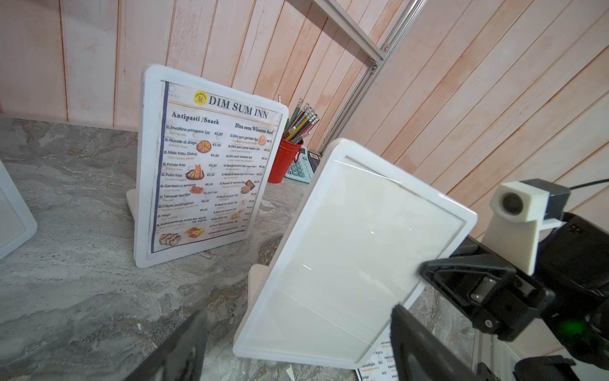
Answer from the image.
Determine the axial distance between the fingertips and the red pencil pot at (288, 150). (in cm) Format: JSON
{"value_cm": 42.1}

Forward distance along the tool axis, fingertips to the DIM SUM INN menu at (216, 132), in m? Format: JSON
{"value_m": 0.181}

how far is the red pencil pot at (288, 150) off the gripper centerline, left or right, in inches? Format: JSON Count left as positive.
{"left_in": 0.9}

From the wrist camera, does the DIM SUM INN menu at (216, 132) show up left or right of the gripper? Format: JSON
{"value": "left"}

